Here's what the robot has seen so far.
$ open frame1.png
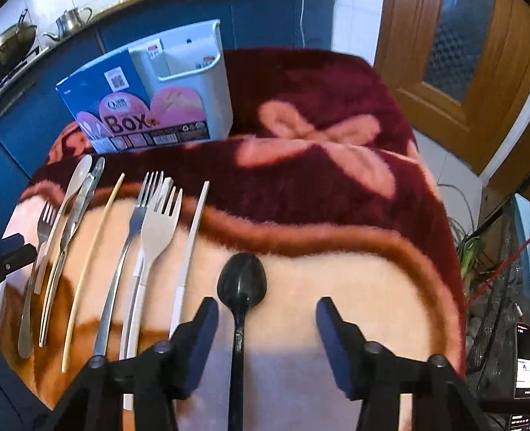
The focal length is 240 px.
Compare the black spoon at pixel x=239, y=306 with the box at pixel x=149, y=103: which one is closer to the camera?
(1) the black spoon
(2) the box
1
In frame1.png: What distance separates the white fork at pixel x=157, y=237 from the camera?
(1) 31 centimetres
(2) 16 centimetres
2
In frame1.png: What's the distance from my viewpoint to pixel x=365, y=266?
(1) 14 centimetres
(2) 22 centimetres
1
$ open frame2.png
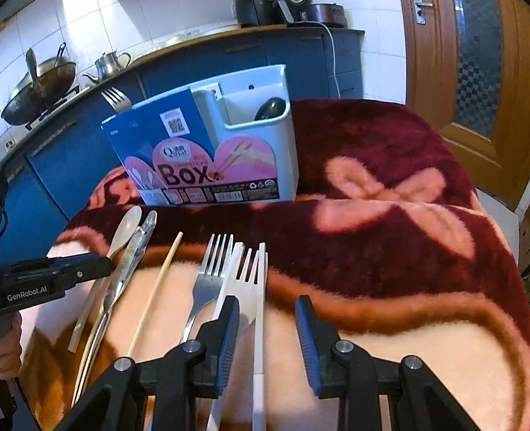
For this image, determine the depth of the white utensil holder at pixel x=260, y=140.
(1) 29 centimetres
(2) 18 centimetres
2
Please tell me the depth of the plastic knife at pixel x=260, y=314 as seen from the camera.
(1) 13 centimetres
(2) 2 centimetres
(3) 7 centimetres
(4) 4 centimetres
1
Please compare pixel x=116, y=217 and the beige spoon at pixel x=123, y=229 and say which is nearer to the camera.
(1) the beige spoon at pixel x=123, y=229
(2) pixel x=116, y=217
1
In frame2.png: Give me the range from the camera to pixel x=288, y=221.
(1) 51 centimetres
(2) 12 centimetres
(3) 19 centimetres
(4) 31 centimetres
3
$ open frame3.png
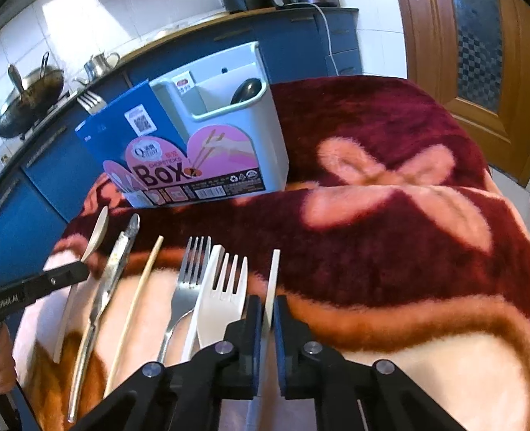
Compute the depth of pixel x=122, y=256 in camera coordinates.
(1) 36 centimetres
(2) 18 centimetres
2
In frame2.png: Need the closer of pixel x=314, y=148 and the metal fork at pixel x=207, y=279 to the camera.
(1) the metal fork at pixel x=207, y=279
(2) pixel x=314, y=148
1
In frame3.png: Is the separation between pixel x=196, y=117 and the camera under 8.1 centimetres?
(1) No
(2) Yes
1
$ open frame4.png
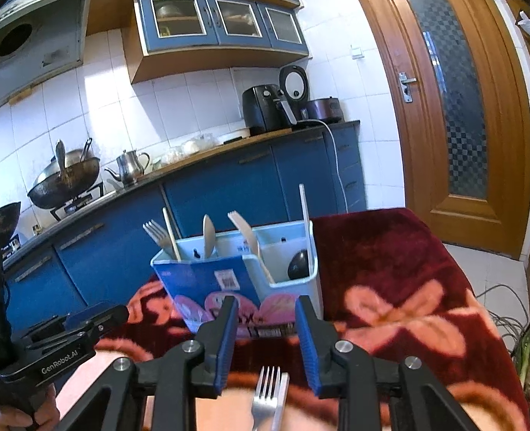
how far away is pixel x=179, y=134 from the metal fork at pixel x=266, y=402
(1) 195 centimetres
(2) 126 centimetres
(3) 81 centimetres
2
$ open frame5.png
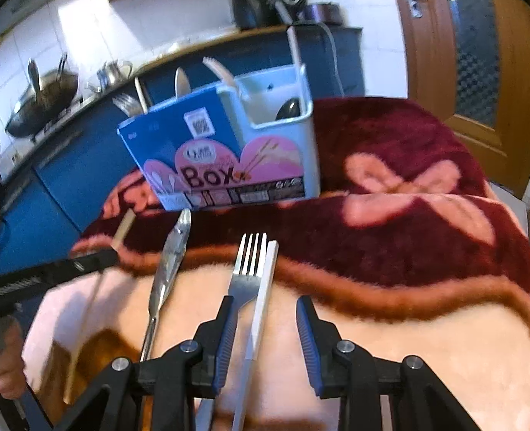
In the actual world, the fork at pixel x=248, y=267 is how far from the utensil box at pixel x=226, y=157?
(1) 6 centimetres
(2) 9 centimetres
2
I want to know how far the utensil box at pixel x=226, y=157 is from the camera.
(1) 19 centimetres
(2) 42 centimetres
1
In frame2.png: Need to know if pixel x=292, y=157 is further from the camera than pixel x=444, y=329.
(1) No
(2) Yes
2
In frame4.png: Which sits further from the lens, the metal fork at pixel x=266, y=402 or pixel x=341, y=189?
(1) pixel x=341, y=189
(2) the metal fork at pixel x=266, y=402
1
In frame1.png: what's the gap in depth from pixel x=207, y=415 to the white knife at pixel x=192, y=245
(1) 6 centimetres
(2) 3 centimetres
1
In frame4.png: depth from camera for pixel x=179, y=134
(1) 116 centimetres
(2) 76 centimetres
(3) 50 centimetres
1
